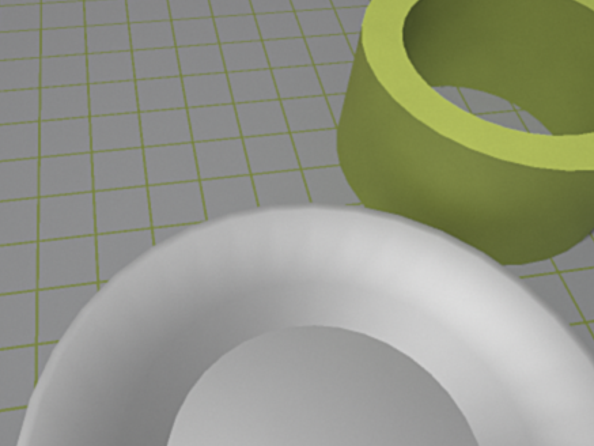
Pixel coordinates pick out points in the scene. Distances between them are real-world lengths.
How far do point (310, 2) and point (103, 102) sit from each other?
11.3 centimetres

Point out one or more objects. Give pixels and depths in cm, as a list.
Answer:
- plate (335, 409): 16.7 cm

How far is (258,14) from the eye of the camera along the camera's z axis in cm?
27.8

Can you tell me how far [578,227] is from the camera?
200mm

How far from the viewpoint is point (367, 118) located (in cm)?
19.7

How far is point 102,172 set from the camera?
21.4 centimetres

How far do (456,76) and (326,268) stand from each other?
0.386 ft

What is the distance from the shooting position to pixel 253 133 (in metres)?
0.23

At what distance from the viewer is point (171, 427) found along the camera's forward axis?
0.520ft

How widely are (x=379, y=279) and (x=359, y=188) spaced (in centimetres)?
4.3

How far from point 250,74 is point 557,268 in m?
0.14

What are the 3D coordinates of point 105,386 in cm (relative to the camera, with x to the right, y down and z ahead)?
(-5.0, 4.3, 15.2)

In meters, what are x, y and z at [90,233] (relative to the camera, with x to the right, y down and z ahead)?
(-0.070, 0.003, 0.197)

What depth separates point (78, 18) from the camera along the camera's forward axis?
0.865 feet

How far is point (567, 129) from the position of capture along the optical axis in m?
0.24
